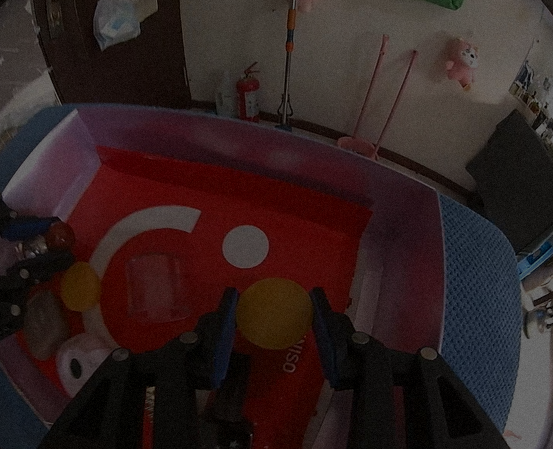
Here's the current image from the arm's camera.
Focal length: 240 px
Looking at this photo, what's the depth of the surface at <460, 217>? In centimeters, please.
20.5
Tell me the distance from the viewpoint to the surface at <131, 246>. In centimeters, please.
15.8
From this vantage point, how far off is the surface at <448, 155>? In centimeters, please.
107.6
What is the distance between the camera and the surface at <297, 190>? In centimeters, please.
15.8
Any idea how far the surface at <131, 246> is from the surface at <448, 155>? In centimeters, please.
151.2
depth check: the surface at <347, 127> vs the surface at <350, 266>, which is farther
surface at <347, 127>
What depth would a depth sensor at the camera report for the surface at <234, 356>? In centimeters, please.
11.4
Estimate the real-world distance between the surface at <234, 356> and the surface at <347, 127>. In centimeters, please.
135.0
